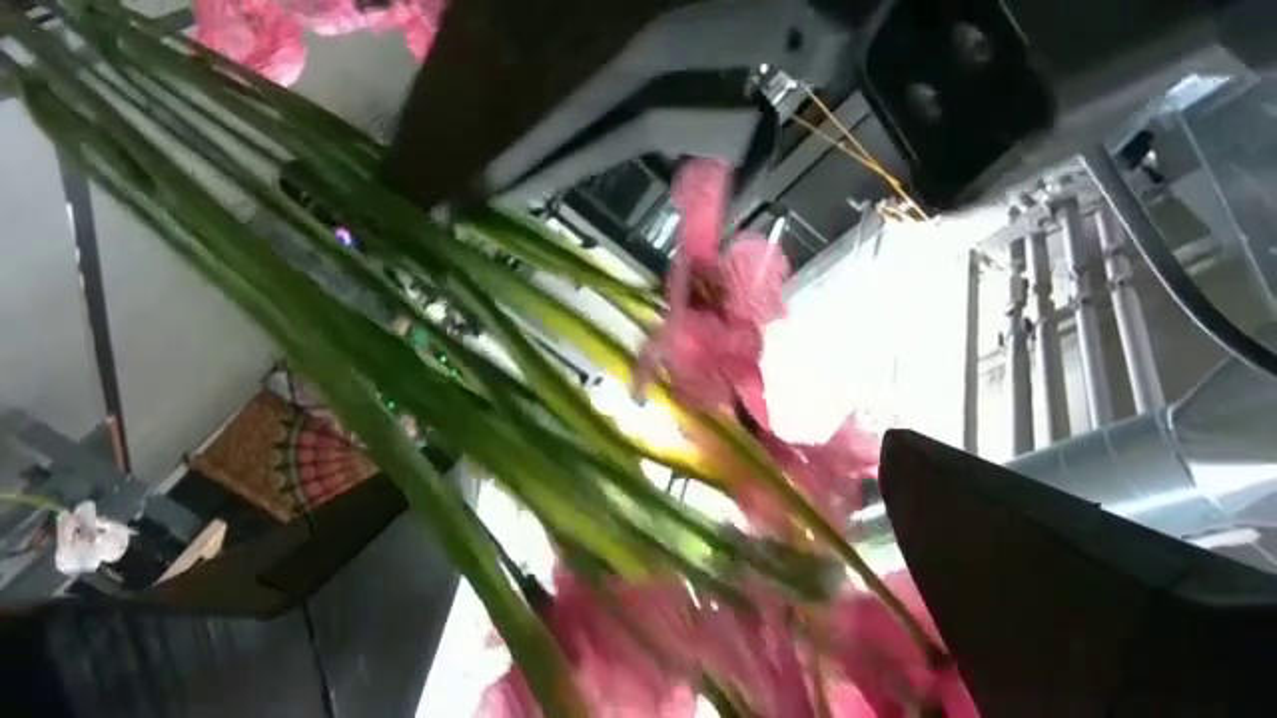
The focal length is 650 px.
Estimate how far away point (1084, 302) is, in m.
2.446
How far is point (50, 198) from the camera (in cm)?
179.5
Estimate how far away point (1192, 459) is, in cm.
144.0
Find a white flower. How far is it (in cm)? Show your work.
Position in the image: (90, 537)
Endpoints: (91, 503), (91, 571)
Size in the image = 571 - 503 = 68 px
Real size ≈ 2.6 cm
Depth = focal length × real size / size in the image = 650 × 2.6 / 68 = 24.9 cm
